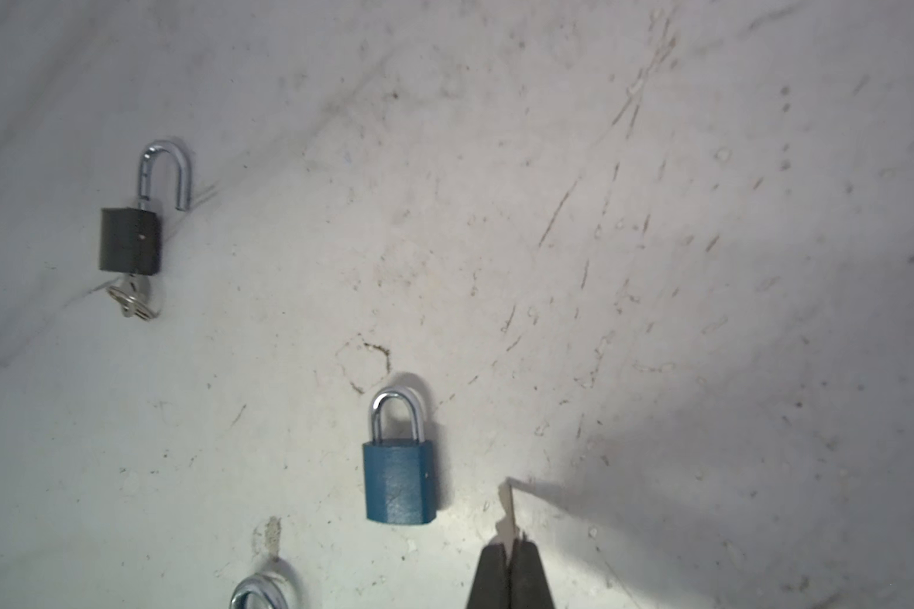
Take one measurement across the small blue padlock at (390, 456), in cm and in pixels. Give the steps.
Actual size ~ 2.5 cm
Edge pixels: (363, 458), (435, 454)
Size in the image = sqrt((435 - 363)**2 + (458 - 454)**2) = 72 px
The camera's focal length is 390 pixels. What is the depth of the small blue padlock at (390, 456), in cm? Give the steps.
Depth = focal length * actual size / size in the image = 390 * 2.5 / 72 = 13.5 cm
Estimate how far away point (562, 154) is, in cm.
11.8
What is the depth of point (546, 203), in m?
0.120
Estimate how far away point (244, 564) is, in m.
0.172
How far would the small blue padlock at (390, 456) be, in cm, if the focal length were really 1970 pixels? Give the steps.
Depth = focal length * actual size / size in the image = 1970 * 2.5 / 72 = 68.4 cm
